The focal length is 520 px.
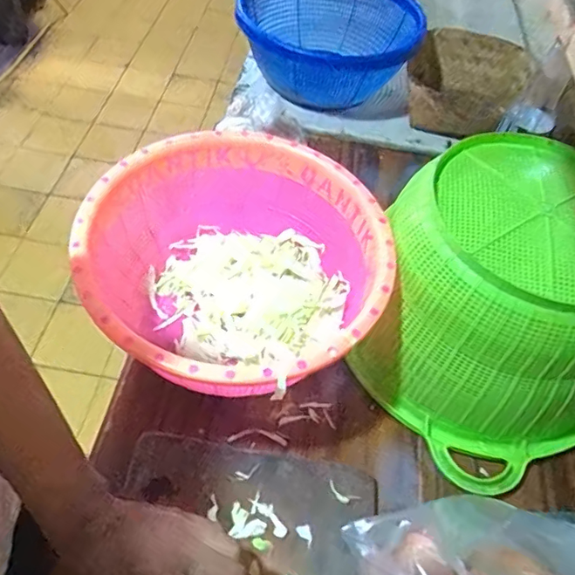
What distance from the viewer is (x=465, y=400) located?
0.540 m

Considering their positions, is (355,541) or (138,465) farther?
(138,465)

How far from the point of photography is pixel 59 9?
2197 millimetres

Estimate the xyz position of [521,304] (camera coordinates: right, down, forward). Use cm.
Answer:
(20.1, 1.4, 45.5)

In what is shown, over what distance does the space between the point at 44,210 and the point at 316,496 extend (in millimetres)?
1406

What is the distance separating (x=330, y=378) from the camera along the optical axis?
0.606 m

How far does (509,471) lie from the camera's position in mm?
562

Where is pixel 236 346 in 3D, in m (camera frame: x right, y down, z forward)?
(-0.059, 0.068, 0.607)

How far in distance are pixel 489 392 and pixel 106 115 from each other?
1.772 meters

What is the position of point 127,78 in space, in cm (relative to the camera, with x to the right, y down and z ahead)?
(-66.1, -86.3, 210.6)

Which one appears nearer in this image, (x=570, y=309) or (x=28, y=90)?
(x=570, y=309)

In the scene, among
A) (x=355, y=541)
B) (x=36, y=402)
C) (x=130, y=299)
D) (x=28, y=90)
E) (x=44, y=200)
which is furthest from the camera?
(x=28, y=90)

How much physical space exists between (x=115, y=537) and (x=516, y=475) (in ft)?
1.335

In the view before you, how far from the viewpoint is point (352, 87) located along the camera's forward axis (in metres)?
0.838

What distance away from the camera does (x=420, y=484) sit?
1.828 ft

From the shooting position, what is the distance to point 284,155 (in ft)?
2.025

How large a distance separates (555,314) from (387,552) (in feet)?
0.793

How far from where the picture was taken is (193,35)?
89.95 inches

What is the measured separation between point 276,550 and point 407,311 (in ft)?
0.843

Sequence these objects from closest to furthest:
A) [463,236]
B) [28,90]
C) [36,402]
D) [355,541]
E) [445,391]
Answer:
[36,402]
[355,541]
[463,236]
[445,391]
[28,90]

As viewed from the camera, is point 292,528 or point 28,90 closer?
point 292,528

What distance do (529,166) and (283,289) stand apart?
1.006 feet

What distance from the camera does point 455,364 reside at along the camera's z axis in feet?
1.704
